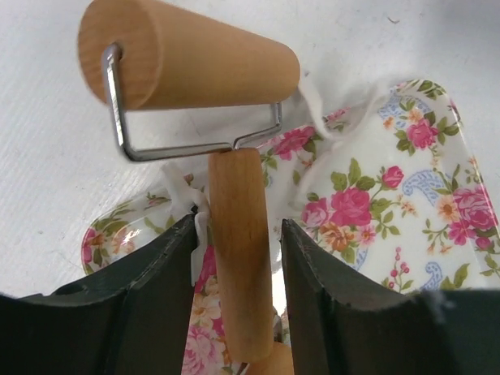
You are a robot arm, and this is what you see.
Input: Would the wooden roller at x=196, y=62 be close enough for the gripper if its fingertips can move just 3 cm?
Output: No
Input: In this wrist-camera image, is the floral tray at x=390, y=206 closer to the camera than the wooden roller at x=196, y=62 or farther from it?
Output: Farther
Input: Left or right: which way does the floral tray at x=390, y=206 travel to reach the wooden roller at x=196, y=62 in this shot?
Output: Left
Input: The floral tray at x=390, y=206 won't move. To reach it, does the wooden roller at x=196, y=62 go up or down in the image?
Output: Down
